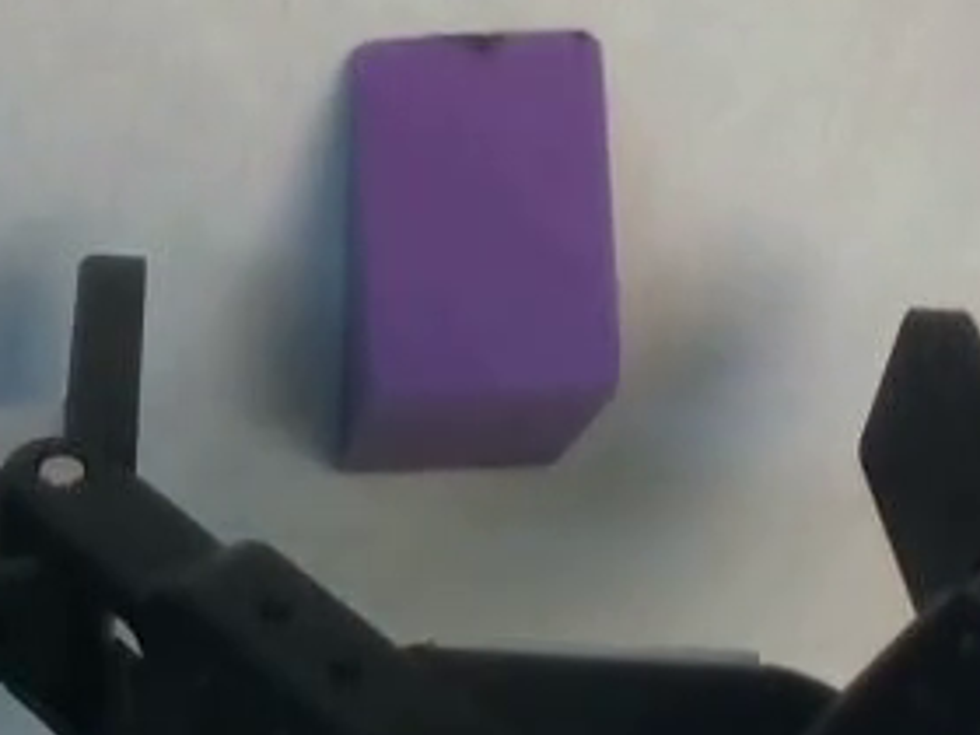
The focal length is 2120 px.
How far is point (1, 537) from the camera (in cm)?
18.0
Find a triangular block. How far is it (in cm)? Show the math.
Position in the image: (474, 250)
Opposite edges: (481, 36), (481, 463)
Apparent span = 463 - 36 = 427 px
Real span ≈ 5.2 cm
Depth = focal length * real span / apparent span = 2120 * 5.2 / 427 = 25.8 cm
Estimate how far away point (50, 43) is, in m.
0.241
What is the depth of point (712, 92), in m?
0.249
